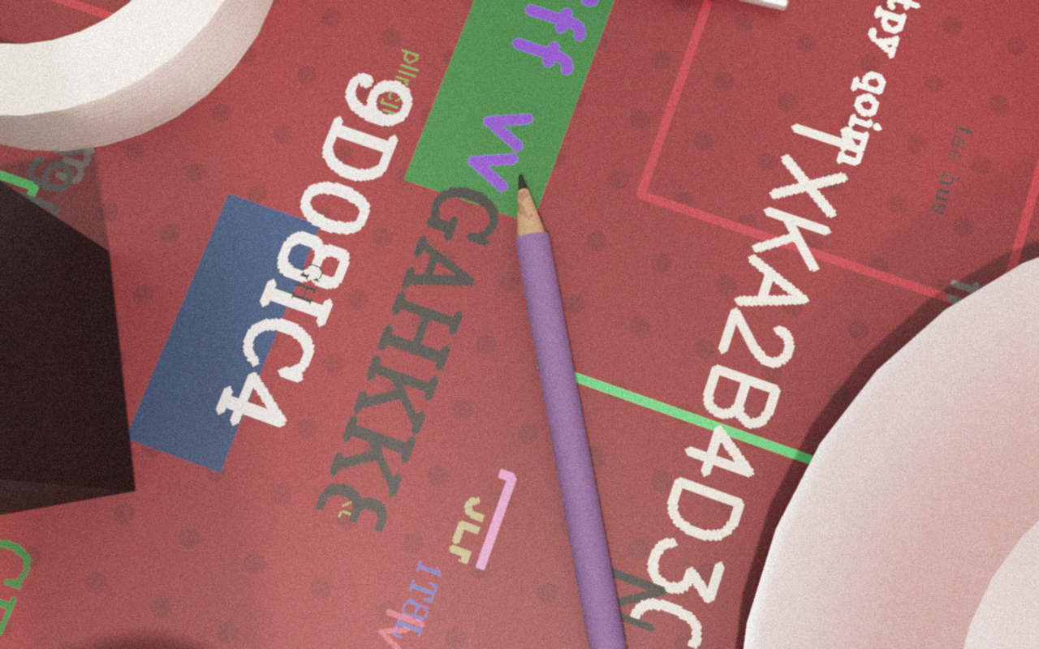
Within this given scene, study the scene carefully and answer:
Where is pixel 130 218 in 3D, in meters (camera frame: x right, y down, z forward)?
(-0.097, -0.026, 0.269)

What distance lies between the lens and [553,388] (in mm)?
252

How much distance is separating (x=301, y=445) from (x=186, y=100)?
9.1cm

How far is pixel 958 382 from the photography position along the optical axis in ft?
0.80

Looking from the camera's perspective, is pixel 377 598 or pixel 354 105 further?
pixel 354 105

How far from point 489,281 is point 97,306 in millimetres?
92

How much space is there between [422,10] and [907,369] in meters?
0.15

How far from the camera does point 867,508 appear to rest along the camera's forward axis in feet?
0.78

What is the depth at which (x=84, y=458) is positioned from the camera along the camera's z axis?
230mm

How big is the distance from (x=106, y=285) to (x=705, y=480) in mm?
151

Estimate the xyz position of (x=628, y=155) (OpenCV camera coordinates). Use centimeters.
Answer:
(2.7, -4.2, 27.1)

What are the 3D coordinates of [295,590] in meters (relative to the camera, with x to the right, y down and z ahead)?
(-0.052, 0.062, 0.252)

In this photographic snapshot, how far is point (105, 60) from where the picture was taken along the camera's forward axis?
9.90 inches

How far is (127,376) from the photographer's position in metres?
0.26

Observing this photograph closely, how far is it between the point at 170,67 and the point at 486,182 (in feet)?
0.26

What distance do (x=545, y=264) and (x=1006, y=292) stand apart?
0.10 meters

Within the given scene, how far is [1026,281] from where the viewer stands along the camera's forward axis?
0.796 feet

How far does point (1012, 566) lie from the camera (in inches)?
9.73

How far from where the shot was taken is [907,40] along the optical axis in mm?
275

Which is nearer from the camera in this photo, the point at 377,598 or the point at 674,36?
the point at 377,598

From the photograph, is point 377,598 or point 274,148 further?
point 274,148
